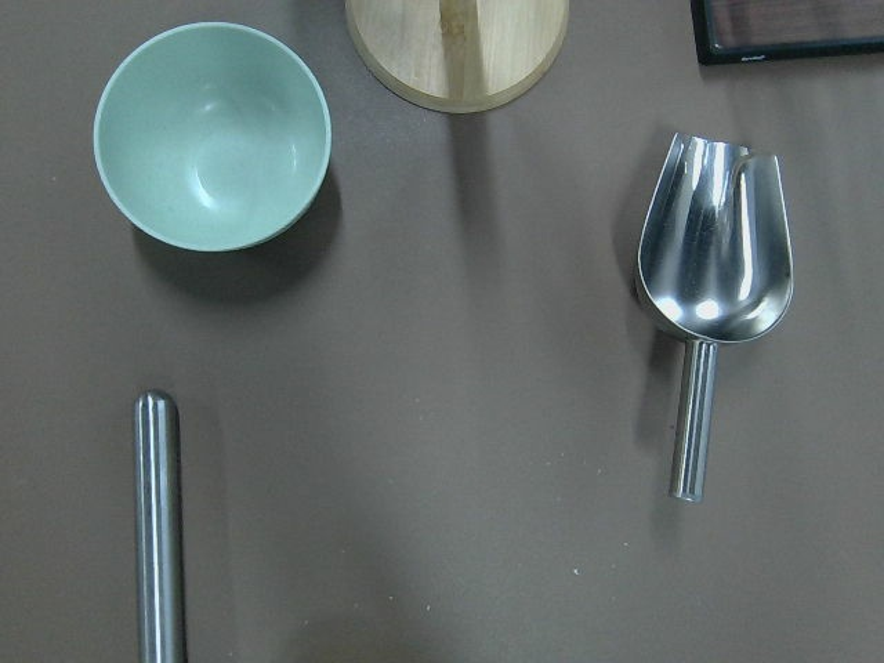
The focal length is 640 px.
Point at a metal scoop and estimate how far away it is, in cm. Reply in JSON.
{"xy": [710, 261], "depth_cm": 40.7}
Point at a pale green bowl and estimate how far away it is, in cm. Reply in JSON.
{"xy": [212, 137], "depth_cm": 41.5}
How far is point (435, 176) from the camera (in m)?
0.427
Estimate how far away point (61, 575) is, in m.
0.399
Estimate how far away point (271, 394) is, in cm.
41.3
